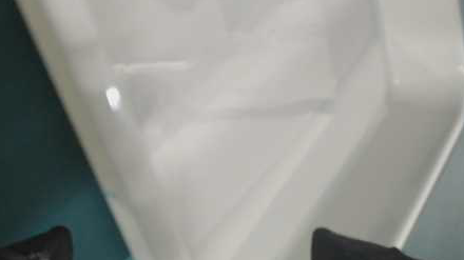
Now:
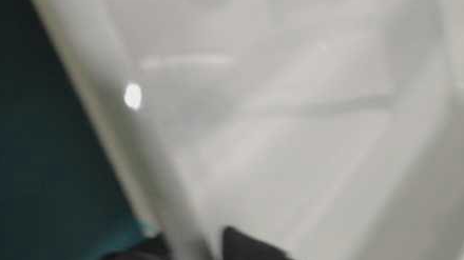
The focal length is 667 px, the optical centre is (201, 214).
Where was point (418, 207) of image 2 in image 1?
[358, 192]
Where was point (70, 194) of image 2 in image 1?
[41, 167]
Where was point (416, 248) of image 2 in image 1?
[357, 228]
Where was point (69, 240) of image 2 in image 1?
[41, 209]
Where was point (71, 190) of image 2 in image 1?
[42, 163]
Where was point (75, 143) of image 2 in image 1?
[46, 121]
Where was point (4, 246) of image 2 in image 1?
out of view
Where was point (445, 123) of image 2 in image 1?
[382, 117]
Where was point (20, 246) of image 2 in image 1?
out of view
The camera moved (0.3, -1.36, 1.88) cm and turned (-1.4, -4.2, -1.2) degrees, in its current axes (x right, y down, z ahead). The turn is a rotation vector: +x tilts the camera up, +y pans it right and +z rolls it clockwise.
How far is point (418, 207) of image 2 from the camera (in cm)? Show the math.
Same point in image 1: (358, 192)
Lens distortion: small
Without the rotation = (358, 192) rotated by (1.4, 4.2, 1.2) degrees = (411, 179)
Parallax in y = 179 - 207 = -28 px
Pixels from centre = 179 - 214 = -35 px
Depth = (focal length * move down - pixels from centre * move ahead) / parallax = (667 * (-1.36) - (-35) * 1.88) / (-28) = (-907.12 - (-65.8)) / (-28) = -841.32 / (-28) = 30.0 cm
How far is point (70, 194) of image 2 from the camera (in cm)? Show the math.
Same point in image 1: (41, 167)
Lens distortion: small
Without the rotation = (41, 167) rotated by (1.4, 4.2, 1.2) degrees = (93, 149)
Parallax in y = 149 - 194 = -45 px
Pixels from centre = 149 - 214 = -65 px
Depth = (focal length * move down - pixels from centre * move ahead) / parallax = (667 * (-1.36) - (-65) * 1.88) / (-45) = (-907.12 - (-122.2)) / (-45) = -784.92 / (-45) = 17.4 cm
